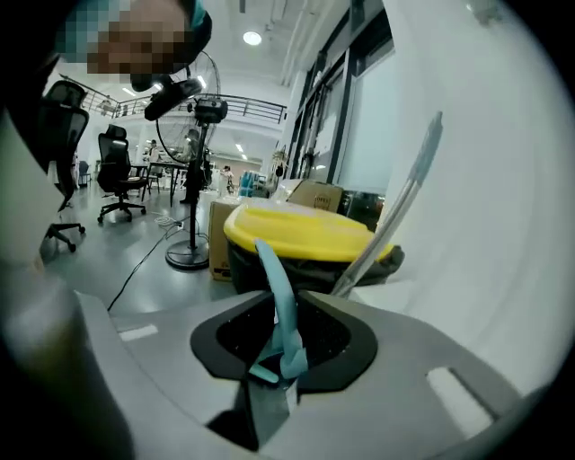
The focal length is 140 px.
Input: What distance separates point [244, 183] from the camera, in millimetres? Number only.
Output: 3488
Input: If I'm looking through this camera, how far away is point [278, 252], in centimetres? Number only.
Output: 19.8
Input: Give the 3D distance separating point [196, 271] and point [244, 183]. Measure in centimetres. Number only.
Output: 311.2
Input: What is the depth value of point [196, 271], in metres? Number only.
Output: 0.774
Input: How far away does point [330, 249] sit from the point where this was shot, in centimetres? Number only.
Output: 22.2
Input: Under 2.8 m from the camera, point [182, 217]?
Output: Yes.
